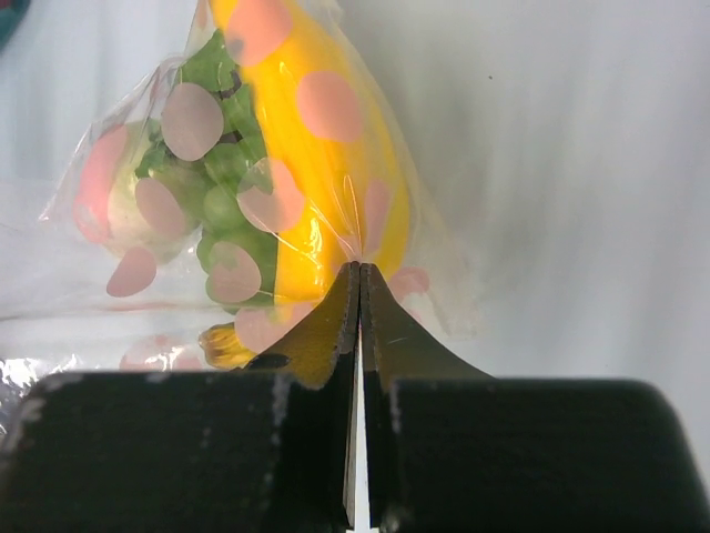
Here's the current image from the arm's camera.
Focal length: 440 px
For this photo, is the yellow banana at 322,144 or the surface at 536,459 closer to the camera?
The surface at 536,459.
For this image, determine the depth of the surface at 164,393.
37 millimeters.
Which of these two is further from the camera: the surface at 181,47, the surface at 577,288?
The surface at 181,47.
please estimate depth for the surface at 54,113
401 millimeters.
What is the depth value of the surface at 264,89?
172 millimeters.
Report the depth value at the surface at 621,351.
206 millimeters.
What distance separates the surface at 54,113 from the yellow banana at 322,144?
378 millimeters.
